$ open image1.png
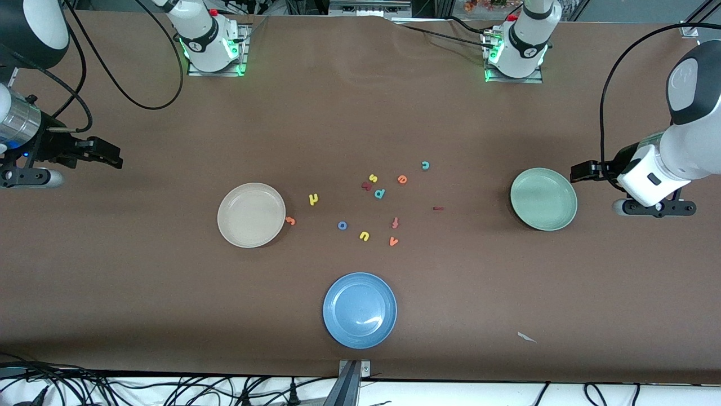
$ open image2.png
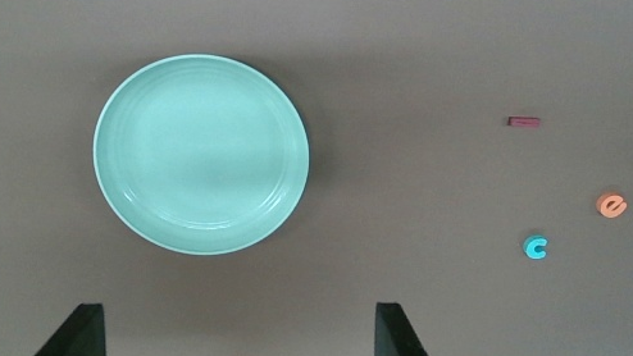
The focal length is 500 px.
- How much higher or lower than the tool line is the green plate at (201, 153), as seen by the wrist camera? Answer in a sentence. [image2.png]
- Aligning the fingers with the green plate at (201, 153), as seen in the wrist camera, takes a vertical move of 0.012 metres up.
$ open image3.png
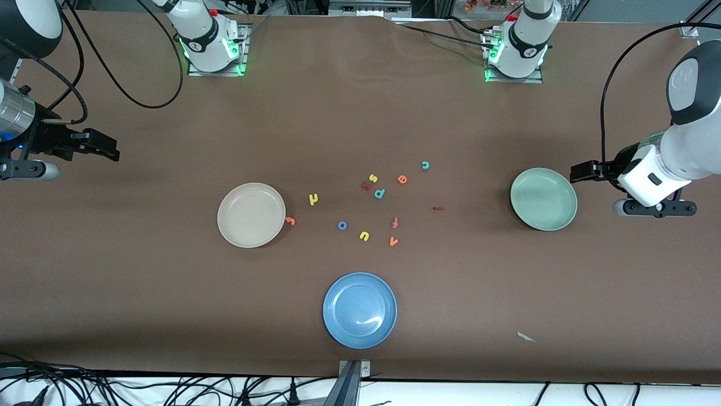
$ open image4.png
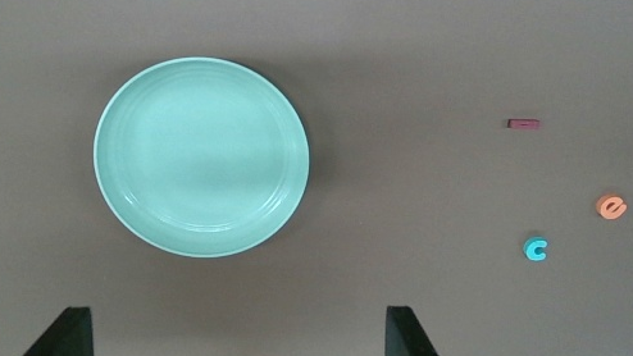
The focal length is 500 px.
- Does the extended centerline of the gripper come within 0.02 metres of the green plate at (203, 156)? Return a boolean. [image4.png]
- false
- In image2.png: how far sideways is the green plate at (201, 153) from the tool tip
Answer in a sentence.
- Measured sideways from the fingers, the position of the green plate at (201, 153) is 0.057 metres left.
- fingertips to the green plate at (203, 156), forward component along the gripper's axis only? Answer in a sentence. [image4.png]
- Moving straight along its axis, the tool tip reaches the level of the green plate at (203, 156) after 0.316 metres.
